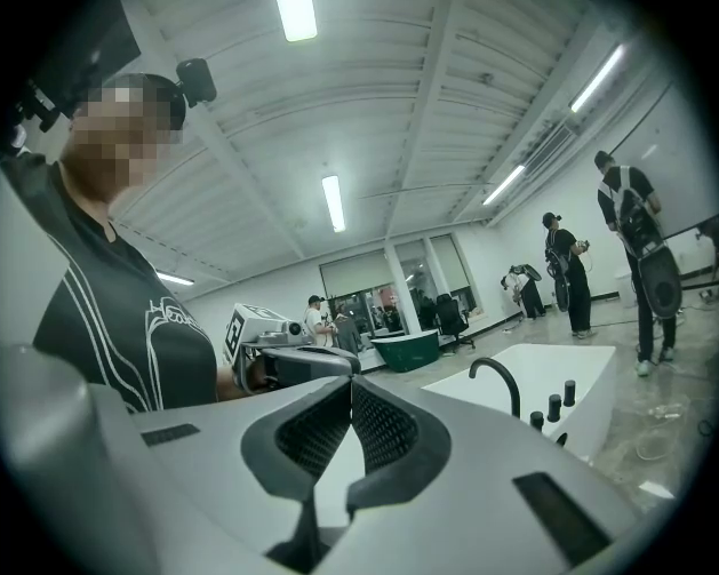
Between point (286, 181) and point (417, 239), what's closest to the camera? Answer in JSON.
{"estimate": "point (286, 181)"}

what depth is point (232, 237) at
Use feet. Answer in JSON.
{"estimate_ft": 7.6}

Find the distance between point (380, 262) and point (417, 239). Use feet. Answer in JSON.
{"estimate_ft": 3.5}

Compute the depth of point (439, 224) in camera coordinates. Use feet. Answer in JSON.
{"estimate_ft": 12.1}

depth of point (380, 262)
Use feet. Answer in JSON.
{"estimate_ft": 12.6}

